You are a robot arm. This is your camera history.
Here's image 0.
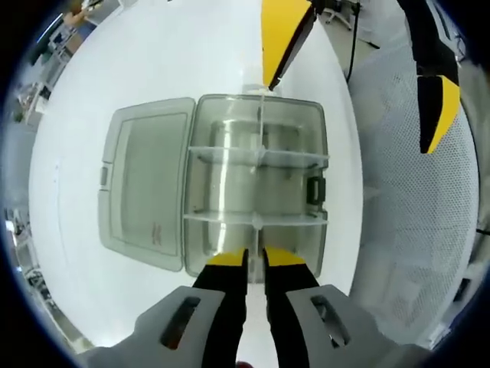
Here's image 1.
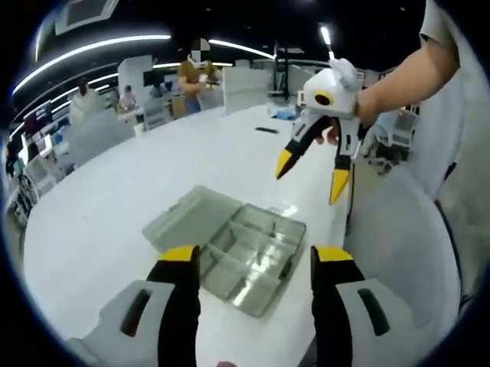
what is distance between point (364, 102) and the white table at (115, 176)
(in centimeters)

~75.2 cm.

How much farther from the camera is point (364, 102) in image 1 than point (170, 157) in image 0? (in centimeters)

4.3 cm.

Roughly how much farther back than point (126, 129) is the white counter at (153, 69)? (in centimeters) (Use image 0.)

~3.8 cm.

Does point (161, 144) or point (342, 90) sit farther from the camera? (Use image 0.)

Point (342, 90).

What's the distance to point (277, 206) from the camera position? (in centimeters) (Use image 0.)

~16.8 cm.

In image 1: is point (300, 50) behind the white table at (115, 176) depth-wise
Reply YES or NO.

YES.

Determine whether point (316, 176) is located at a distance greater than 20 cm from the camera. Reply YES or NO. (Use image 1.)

YES.

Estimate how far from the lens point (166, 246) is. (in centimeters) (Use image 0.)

~13.0 cm.

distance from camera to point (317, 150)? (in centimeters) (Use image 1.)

~59.2 cm.

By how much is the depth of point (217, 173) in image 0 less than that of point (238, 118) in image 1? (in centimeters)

85.8 cm.

